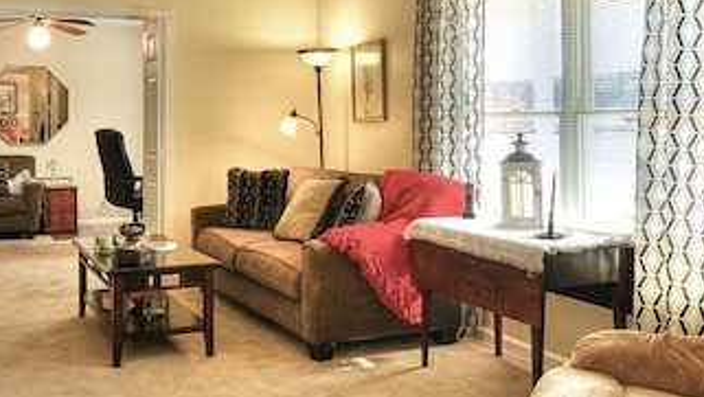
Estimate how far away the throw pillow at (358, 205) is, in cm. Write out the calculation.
Endpoints: (338, 208), (381, 207)
True size ≈ 24.5 cm
Apparent size = sqrt((381 - 338)^2 + (208 - 207)^2) = 43 px
Focal length ≈ 780 px
Depth = focal length * true size / apparent size = 780 * 24.5 / 43 = 444.4 cm
